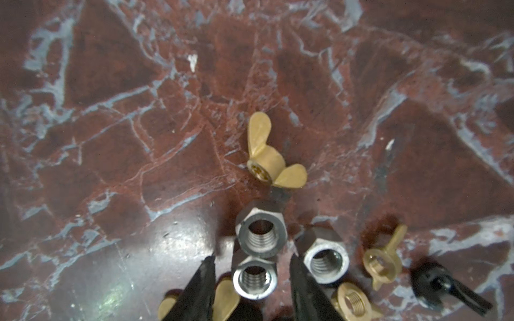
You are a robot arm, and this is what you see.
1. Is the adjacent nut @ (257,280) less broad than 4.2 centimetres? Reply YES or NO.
YES
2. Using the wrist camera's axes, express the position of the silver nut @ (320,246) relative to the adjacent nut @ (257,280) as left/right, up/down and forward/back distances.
Right 3.1 centimetres; up 2.2 centimetres; back 1.0 centimetres
